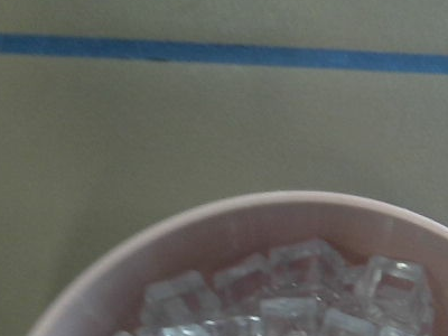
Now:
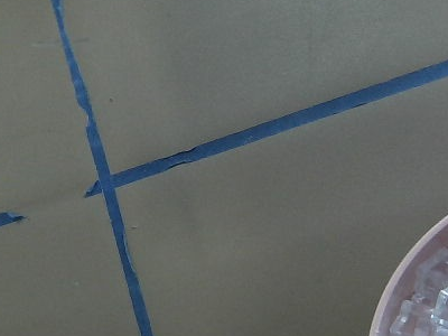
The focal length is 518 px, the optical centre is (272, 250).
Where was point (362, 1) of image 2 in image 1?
out of view
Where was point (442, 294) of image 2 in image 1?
[165, 334]
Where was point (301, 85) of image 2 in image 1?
[93, 8]
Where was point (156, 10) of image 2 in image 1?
out of view
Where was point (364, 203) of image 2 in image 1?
[128, 189]
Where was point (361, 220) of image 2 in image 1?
[116, 210]
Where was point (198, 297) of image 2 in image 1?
out of view
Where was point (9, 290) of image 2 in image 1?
out of view
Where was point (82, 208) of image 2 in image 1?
out of view
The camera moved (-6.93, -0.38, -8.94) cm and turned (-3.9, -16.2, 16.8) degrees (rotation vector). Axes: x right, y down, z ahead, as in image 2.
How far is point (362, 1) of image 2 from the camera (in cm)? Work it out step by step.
Same point in image 1: out of view, so can't triangulate
Depth by eye ≈ 34.9 cm
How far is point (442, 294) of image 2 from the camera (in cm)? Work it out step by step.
Same point in image 1: (165, 334)
Lens distortion: small
Corrected for the turn = (165, 334) rotated by (3.9, 16.2, -16.8) degrees = (334, 303)
Parallax in x = 334 − 442 = -108 px
Pixels from centre = 334 − 272 = 62 px
Depth = (focal length × move right − pixels from centre × move ahead) / parallax = (518 × (-6.93) − 62 × (-8.94)) / (-108) = (-3589.74 − (-554.28)) / (-108) = -3035.46 / (-108) = 28.1 cm
